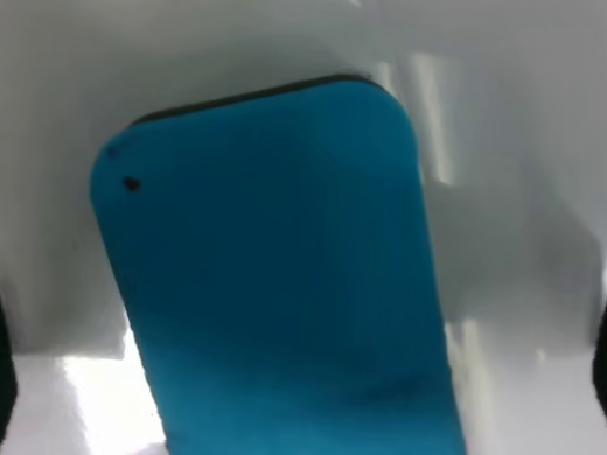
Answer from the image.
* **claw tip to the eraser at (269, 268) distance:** 2 centimetres
